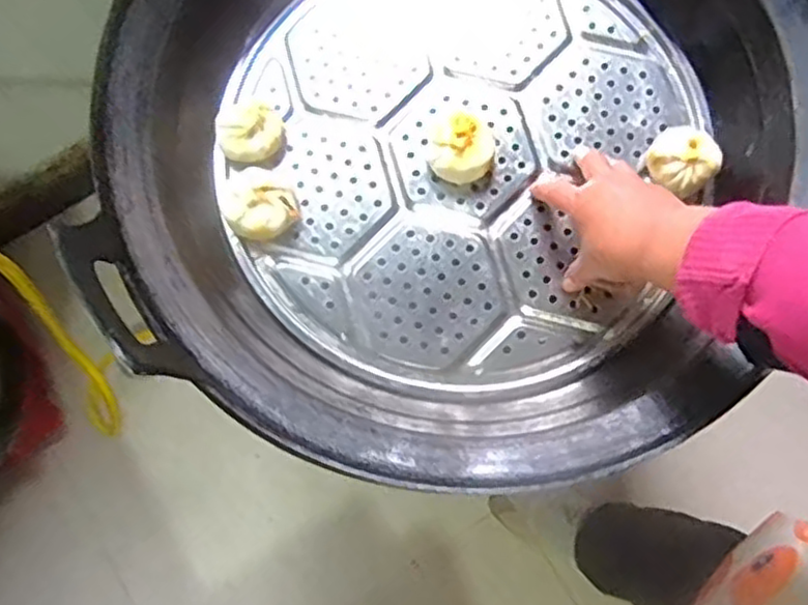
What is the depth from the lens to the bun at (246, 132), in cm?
66.5
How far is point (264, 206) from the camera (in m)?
0.633
